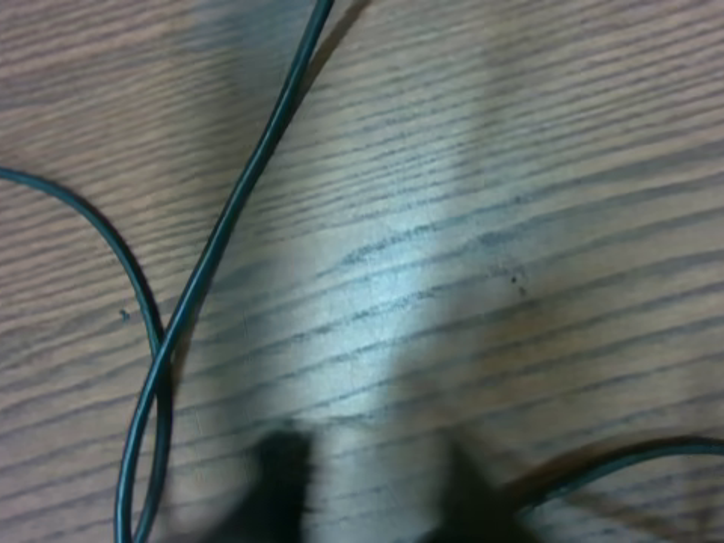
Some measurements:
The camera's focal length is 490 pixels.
If I'm looking through this camera, how far away is point (214, 36)?

17.6 centimeters.

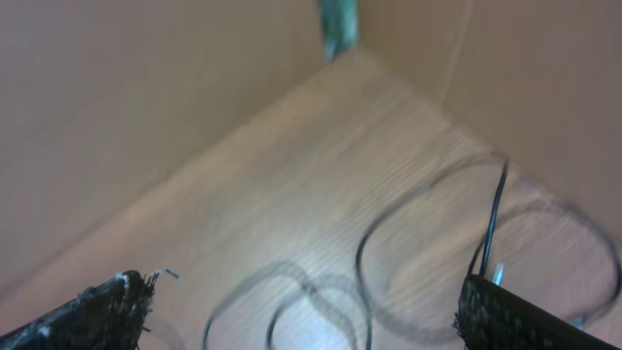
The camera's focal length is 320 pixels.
If I'm looking through this camera, how far away is point (232, 324)?

44.4 centimeters.

